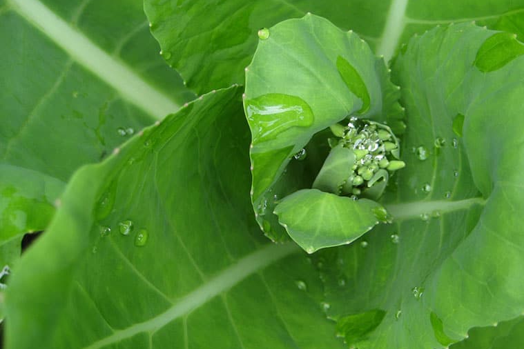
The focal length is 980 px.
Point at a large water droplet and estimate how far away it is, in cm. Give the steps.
Position in the image: (276, 115)
Edge pixels: (248, 119), (311, 110)
Size in the image = √((311 − 248)² + (119 − 110)²) = 64 px
True size ≈ 1.7 cm
Distance = focal length × true size ÷ size in the image = 980 × 1.7 ÷ 64 = 26.0 cm
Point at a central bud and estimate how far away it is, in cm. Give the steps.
Position in the image: (360, 159)
Edge pixels: (332, 192), (388, 127)
Size in the image = √((388 − 332)² + (192 − 127)²) = 86 px
True size ≈ 2.6 cm
Distance = focal length × true size ÷ size in the image = 980 × 2.6 ÷ 86 = 29.6 cm
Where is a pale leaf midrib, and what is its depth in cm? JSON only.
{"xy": [188, 301], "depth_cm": 29.4}
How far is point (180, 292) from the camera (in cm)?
29.3
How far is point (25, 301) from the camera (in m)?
0.21
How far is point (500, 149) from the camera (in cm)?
25.4
